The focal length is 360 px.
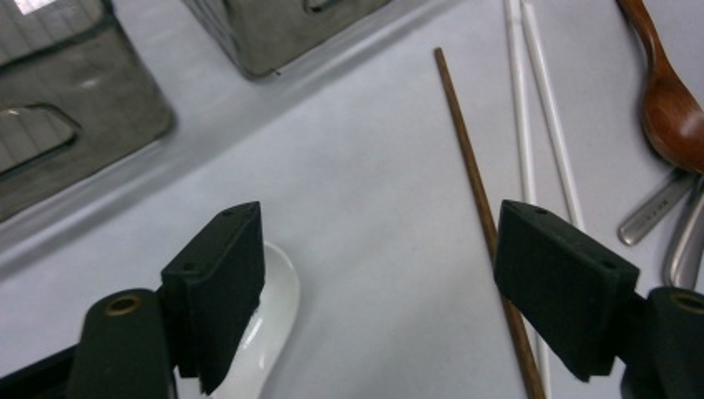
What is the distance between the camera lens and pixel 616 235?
0.669 feet

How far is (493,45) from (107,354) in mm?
241

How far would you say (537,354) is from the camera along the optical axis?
182 mm

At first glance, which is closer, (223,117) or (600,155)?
(223,117)

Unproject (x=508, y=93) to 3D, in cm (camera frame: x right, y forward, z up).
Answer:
(9.5, 21.5, 6.3)

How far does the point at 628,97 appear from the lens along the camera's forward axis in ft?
0.748

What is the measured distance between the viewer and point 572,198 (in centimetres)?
20.5

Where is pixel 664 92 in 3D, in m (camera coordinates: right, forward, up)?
(0.190, 0.215, 0.064)

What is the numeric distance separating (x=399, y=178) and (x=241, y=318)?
126 mm

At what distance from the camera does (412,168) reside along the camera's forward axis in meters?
0.194

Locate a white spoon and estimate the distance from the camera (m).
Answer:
(261,338), 0.164 m

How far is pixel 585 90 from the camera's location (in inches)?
8.82

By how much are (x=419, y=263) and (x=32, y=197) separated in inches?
6.97

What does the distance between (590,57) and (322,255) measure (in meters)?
0.214

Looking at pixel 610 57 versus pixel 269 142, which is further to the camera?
pixel 610 57

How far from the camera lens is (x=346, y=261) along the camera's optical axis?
17.8 centimetres

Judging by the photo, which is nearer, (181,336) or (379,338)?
(181,336)

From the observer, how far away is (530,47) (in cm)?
22.5
